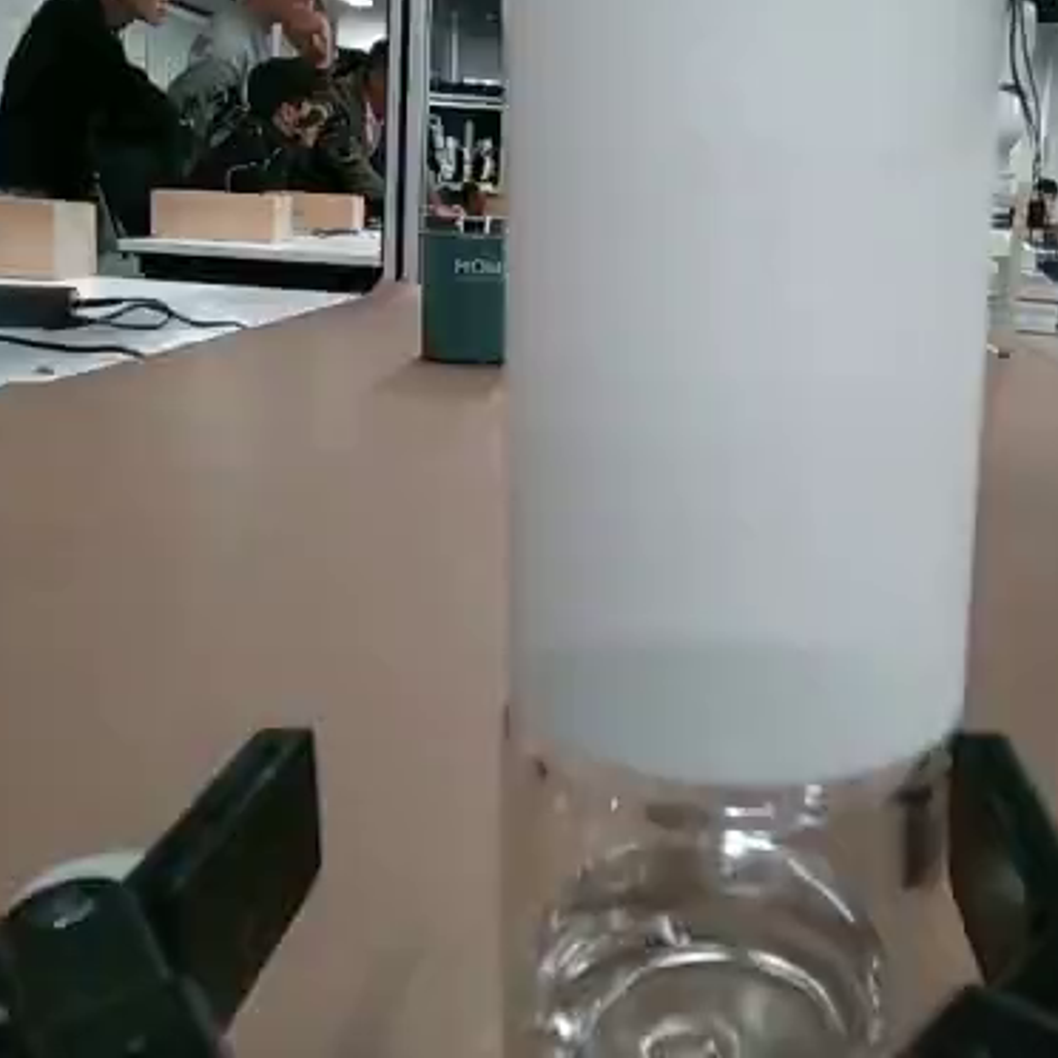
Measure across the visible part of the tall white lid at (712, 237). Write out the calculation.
Physical size ≈ 5.4 cm
Opposite edges: (511, 234), (986, 242)
Size in the image = sqrt((986 - 511)^2 + (242 - 234)^2) = 475 px
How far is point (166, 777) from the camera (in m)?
0.25
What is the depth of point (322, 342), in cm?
91.0
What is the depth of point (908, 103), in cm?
11.5
